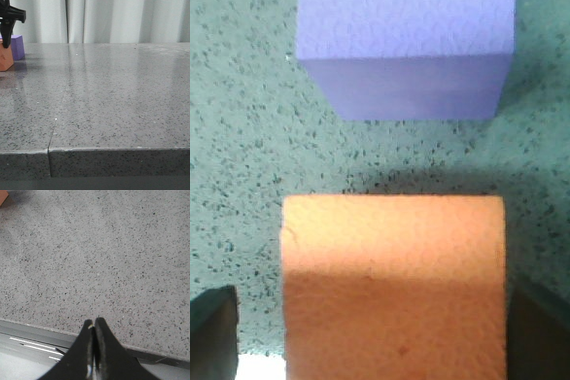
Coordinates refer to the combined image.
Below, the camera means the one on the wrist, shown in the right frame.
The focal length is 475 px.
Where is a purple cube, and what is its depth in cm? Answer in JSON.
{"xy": [402, 52], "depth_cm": 13.1}
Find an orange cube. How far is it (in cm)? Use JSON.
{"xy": [394, 306], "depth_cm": 12.3}
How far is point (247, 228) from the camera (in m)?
0.198
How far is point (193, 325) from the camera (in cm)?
8.9
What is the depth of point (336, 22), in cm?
13.6
